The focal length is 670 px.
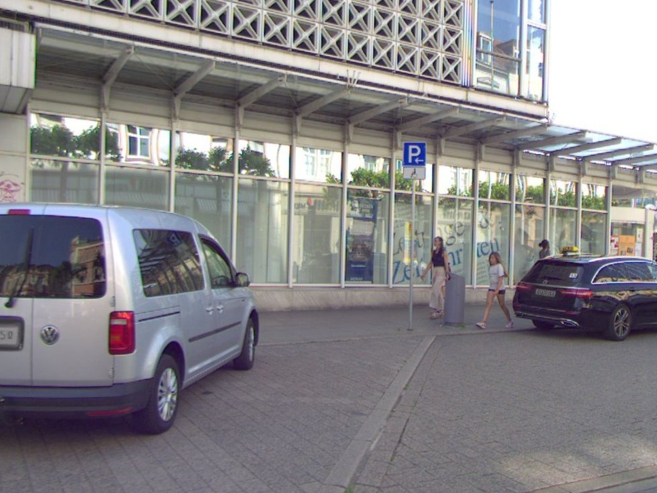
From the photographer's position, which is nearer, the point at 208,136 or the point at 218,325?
the point at 218,325

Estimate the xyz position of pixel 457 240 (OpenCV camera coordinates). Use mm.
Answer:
(3477, -150, 17786)

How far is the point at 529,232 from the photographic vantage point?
1899 centimetres

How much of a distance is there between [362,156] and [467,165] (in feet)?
10.2

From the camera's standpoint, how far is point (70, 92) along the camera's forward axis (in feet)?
41.8

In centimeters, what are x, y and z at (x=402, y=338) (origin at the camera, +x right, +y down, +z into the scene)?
(120, 142, 1063)

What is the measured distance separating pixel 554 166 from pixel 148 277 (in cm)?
1590

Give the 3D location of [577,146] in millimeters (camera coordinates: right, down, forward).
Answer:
(6698, -2601, 17568)

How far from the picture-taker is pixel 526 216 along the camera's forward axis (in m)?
18.9

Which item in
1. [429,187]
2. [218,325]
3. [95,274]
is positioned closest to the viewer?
[95,274]

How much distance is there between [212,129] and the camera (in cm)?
1402

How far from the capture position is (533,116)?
1488cm

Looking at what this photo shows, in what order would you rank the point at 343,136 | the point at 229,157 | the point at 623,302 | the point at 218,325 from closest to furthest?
the point at 218,325 → the point at 623,302 → the point at 229,157 → the point at 343,136

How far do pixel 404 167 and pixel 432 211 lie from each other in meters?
4.72

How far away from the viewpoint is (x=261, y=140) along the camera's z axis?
48.8ft

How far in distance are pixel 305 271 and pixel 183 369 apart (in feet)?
33.4

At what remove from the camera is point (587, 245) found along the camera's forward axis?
65.3 ft

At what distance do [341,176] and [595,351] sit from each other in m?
7.27

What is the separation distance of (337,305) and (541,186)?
7.25 meters

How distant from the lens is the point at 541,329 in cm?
1202

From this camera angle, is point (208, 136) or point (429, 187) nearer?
point (208, 136)

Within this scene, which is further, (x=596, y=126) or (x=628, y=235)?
(x=628, y=235)

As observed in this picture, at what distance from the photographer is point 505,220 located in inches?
702
